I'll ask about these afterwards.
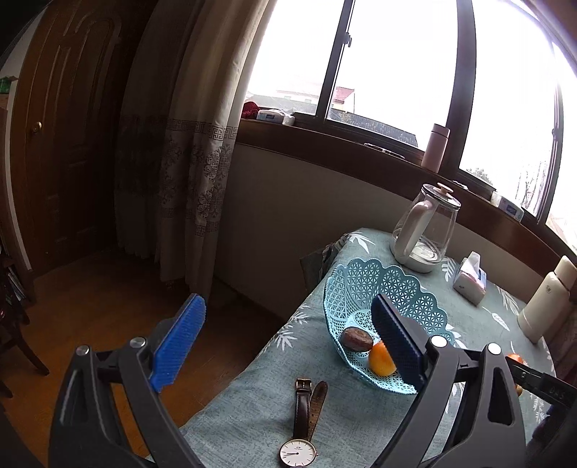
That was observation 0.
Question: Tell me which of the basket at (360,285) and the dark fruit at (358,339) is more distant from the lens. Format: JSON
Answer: {"value": "basket"}

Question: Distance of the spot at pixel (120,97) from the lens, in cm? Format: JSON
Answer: {"value_cm": 83.1}

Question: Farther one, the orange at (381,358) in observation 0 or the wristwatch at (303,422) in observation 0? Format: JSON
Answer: {"value": "orange"}

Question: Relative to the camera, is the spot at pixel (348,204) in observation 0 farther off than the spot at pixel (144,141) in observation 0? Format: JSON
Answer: {"value": false}

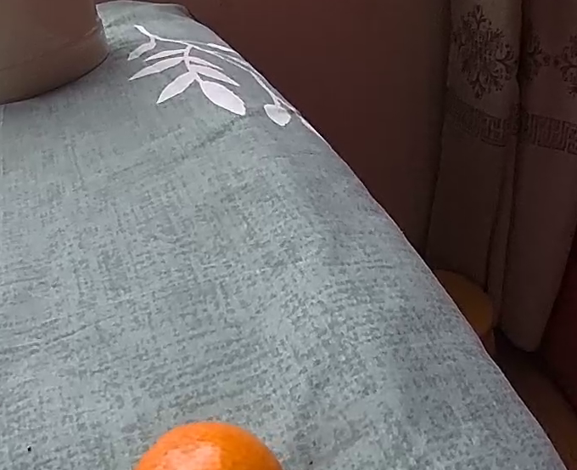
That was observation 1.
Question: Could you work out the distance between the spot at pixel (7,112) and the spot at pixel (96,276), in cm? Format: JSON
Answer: {"value_cm": 20.5}

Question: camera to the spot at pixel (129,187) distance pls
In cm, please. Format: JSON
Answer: {"value_cm": 22.5}

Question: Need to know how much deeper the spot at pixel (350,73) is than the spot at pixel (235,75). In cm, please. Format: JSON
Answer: {"value_cm": 48.3}

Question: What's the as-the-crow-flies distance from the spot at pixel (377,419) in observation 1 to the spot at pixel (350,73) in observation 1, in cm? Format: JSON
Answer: {"value_cm": 74.6}

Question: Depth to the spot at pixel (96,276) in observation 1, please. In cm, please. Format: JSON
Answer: {"value_cm": 18.4}

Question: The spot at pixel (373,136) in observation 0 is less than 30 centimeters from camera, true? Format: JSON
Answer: {"value": false}

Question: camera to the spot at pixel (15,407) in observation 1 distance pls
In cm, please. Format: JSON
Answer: {"value_cm": 13.8}

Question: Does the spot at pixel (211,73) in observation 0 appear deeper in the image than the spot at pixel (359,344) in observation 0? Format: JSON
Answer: {"value": true}

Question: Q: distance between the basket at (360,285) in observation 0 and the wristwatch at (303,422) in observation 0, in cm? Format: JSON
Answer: {"value_cm": 22.2}

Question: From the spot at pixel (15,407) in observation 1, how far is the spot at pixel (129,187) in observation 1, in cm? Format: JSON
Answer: {"value_cm": 11.4}

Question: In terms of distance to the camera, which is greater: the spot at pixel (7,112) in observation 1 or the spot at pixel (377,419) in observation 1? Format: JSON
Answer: {"value": "spot at pixel (7,112) in observation 1"}

